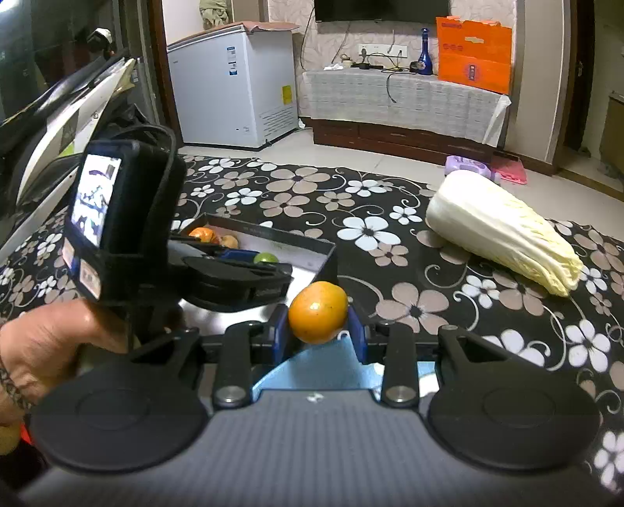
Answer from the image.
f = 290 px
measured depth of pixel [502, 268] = 0.285 meters
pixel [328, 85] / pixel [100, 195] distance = 1.748 meters
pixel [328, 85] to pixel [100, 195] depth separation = 1.477 meters
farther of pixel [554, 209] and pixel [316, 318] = Pixel [554, 209]
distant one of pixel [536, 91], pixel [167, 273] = Pixel [536, 91]
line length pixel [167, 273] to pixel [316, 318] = 0.080 meters
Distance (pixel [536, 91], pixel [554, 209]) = 0.794 meters
